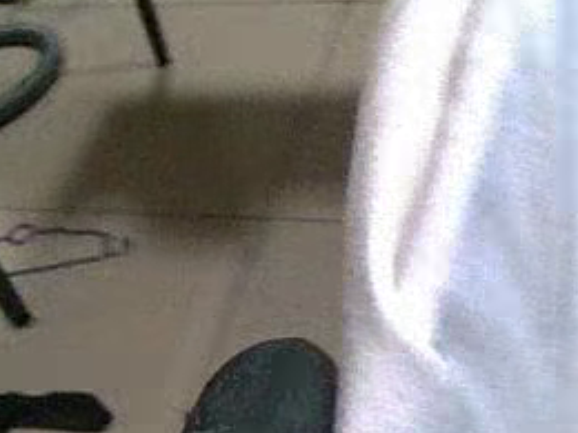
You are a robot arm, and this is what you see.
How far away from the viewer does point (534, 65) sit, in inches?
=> Approximately 4.4 inches.
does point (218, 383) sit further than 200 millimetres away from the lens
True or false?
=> false
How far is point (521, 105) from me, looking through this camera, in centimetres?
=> It's 10.7 centimetres away.
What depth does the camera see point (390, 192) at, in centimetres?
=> Roughly 10.4 centimetres from the viewpoint.
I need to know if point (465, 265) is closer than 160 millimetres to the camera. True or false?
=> true
